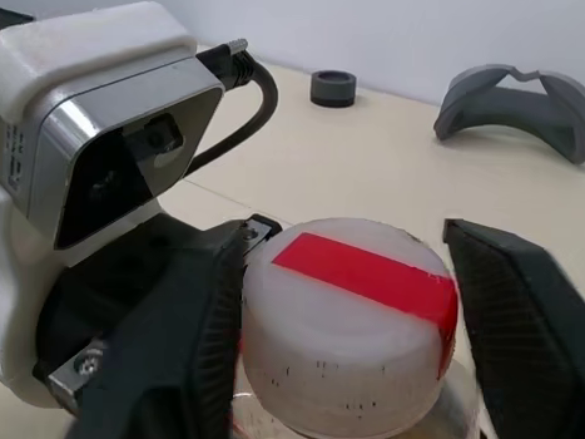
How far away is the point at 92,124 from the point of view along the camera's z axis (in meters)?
0.094

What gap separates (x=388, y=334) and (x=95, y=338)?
0.085 meters

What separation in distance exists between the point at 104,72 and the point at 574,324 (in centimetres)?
9.4

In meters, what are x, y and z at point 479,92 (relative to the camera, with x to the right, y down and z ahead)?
(0.207, -0.140, 0.535)

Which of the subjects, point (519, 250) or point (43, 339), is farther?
point (43, 339)

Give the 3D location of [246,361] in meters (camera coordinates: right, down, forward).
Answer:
(-0.009, 0.027, 0.096)

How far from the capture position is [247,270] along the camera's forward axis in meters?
0.099

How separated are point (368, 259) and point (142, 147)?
0.057 m

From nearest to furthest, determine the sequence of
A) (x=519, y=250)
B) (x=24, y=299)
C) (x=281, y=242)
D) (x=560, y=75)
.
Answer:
(x=519, y=250) < (x=281, y=242) < (x=24, y=299) < (x=560, y=75)

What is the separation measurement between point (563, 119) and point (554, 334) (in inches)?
22.49

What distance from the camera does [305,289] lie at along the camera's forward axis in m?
0.092

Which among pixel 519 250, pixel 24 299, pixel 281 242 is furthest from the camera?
pixel 24 299

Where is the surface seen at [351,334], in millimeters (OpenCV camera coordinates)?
(10, 19, 84)

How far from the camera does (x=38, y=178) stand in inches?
4.02

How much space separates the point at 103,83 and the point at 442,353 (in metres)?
0.083

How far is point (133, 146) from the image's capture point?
0.109 meters

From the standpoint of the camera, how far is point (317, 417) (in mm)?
88

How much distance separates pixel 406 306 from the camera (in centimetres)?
8.8

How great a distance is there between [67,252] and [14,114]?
2.13 inches

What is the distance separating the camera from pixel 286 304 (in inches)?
3.55

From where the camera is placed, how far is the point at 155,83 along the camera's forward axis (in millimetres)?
105

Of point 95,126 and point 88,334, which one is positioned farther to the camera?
point 88,334

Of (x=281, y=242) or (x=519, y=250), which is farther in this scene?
(x=281, y=242)
